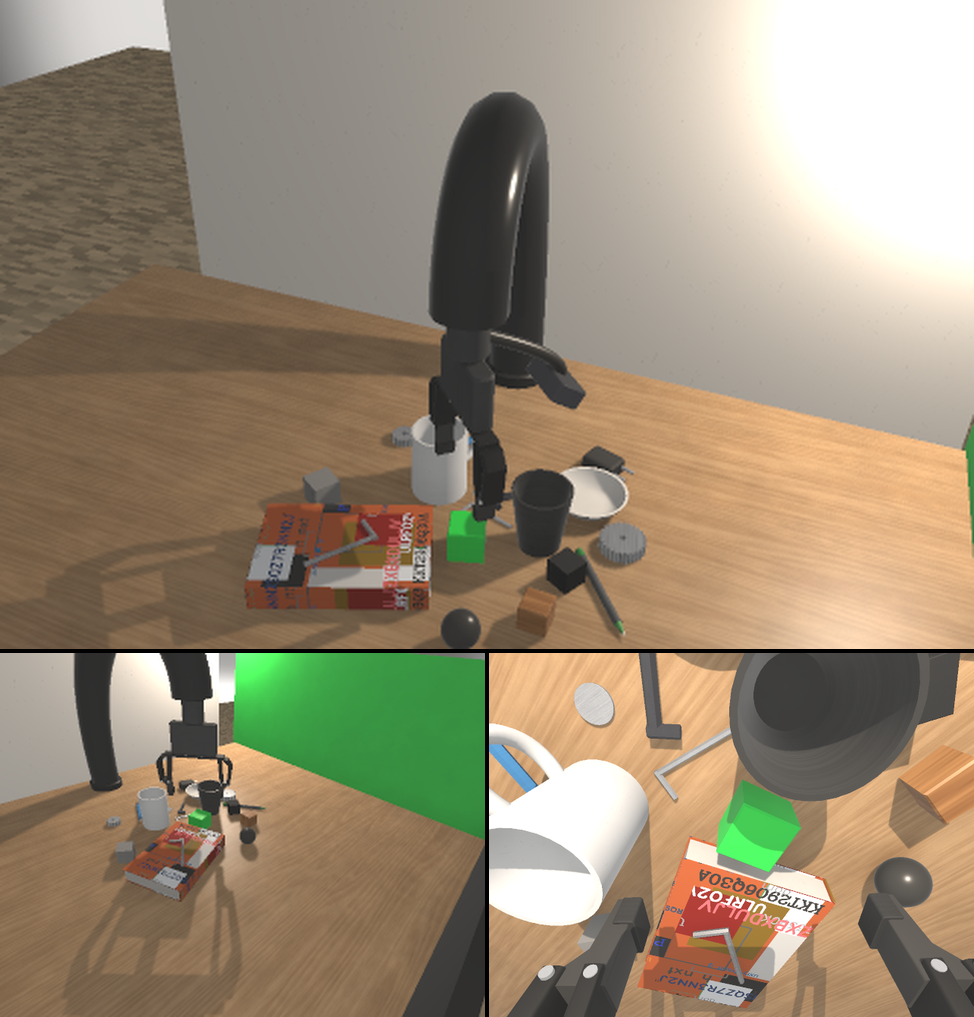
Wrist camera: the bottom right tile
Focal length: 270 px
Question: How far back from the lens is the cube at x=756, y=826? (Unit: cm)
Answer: Looks like 16.4 centimeters.

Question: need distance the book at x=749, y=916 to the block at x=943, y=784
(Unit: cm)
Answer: My estimate is 16.2 centimeters.

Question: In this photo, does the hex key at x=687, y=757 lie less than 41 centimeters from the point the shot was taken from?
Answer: yes

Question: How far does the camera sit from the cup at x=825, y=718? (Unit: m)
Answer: Its depth is about 0.151 meters.

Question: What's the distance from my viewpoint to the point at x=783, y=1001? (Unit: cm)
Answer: 35.8 centimeters from the camera.

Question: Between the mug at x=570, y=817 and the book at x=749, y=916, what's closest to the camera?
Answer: The mug is closer.

